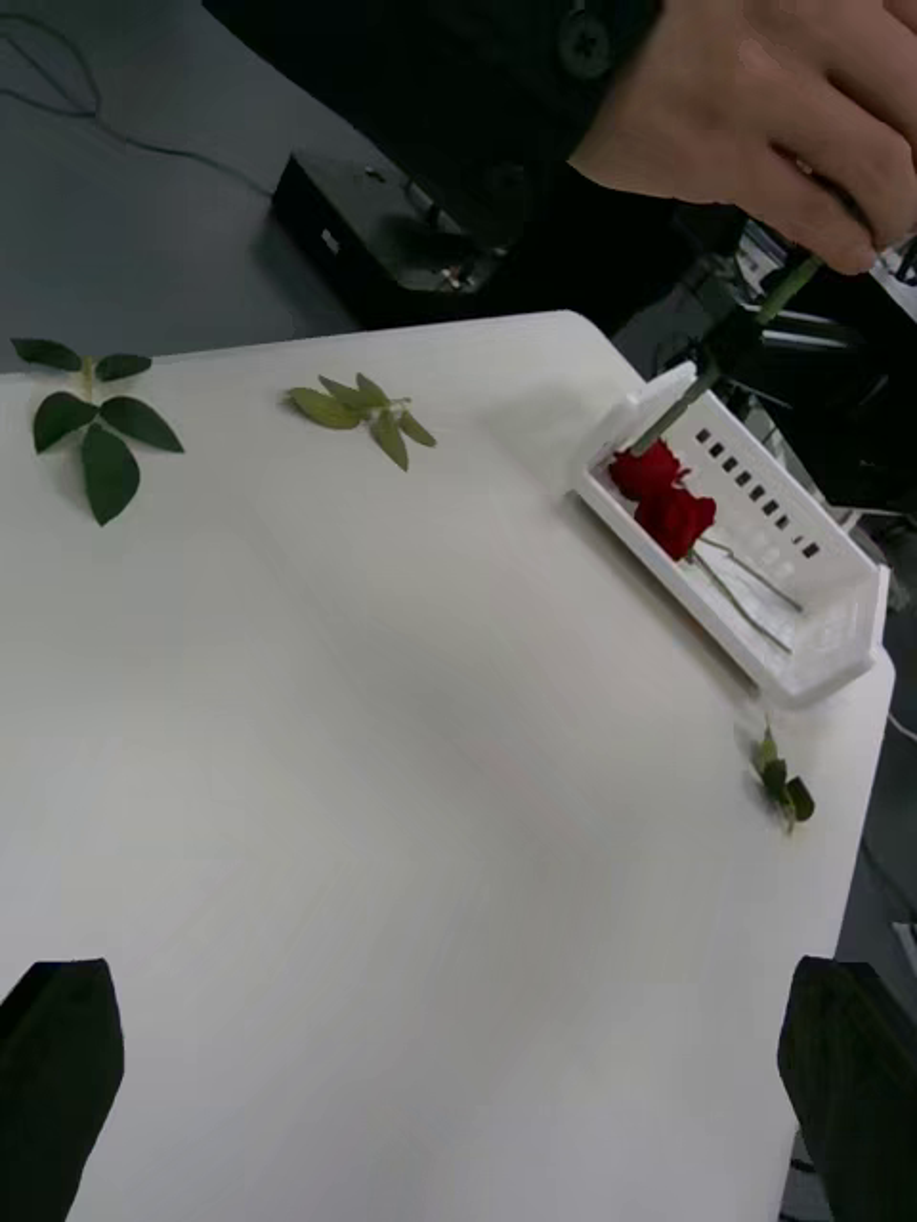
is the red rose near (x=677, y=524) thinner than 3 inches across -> Yep.
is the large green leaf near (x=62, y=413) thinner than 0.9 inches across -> Nope.
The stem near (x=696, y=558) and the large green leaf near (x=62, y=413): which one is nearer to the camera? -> large green leaf
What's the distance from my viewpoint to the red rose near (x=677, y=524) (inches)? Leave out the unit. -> 31.1
